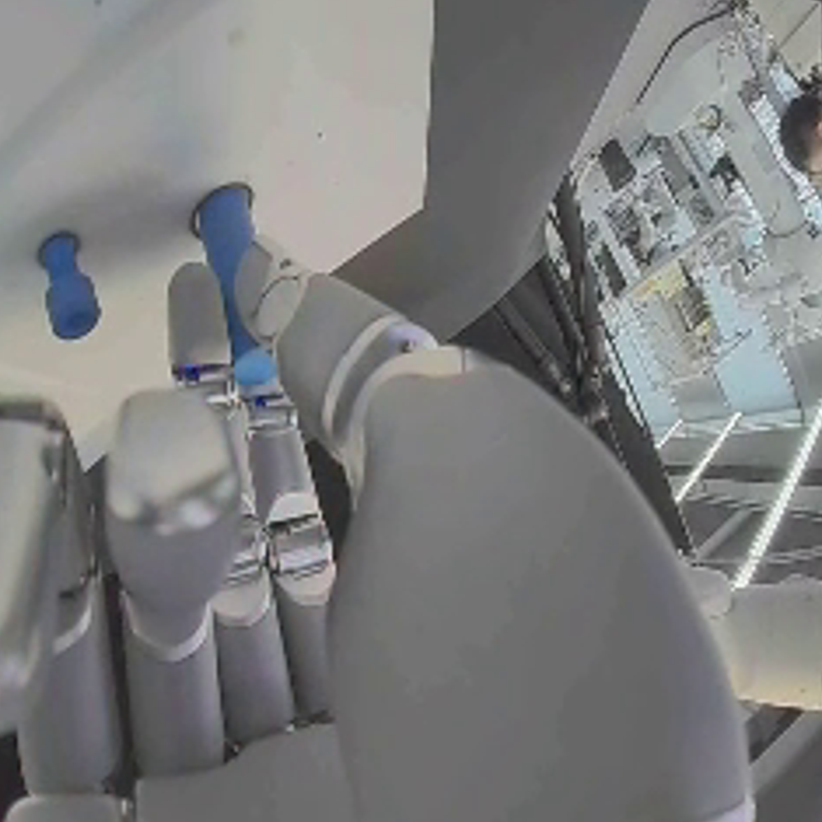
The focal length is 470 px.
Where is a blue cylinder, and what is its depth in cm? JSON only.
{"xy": [71, 299], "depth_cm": 9.8}
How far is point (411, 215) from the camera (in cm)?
23.8
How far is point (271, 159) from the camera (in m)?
0.137
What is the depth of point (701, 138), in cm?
243.0
